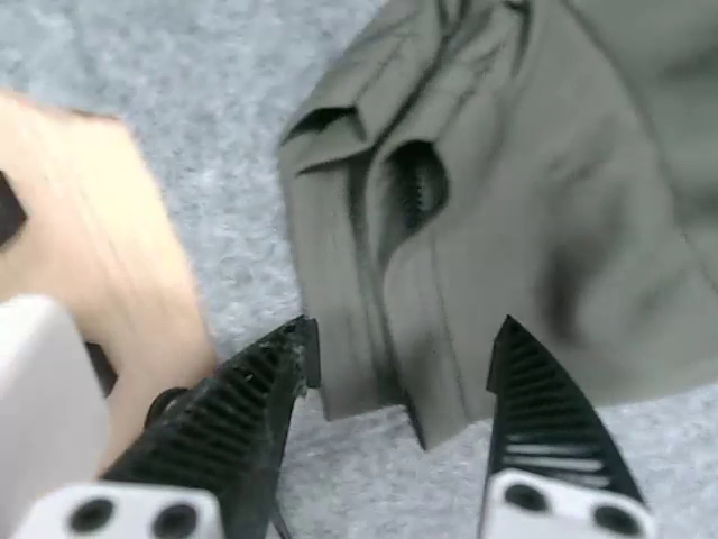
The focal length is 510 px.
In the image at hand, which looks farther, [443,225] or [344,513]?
[344,513]

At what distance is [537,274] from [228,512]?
113 mm

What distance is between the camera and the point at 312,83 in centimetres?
12.3

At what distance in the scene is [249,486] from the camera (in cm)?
8.6

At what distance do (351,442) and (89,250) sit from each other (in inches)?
4.08

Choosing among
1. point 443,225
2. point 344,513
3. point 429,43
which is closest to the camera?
point 429,43

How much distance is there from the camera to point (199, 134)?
0.125 m

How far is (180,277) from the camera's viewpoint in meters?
0.142

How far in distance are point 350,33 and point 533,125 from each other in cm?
5.4

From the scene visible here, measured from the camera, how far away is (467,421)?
0.567 feet

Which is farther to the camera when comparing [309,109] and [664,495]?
[664,495]

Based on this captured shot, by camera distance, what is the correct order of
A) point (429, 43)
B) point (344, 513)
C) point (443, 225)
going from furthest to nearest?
point (344, 513) > point (443, 225) > point (429, 43)

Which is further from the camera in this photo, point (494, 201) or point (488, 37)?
point (494, 201)

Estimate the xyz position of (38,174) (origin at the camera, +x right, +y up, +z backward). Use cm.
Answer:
(-7.8, 2.2, -12.7)

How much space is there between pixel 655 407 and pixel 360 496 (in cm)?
11.1

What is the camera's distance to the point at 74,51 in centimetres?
11.4

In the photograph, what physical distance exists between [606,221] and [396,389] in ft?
0.265

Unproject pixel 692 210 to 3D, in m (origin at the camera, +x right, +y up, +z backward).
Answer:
(0.098, 0.015, -0.147)

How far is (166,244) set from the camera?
0.452 ft

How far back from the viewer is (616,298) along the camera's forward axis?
0.153 m

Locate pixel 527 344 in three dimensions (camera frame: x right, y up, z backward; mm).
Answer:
(39, -18, -115)

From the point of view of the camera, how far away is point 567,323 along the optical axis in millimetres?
157
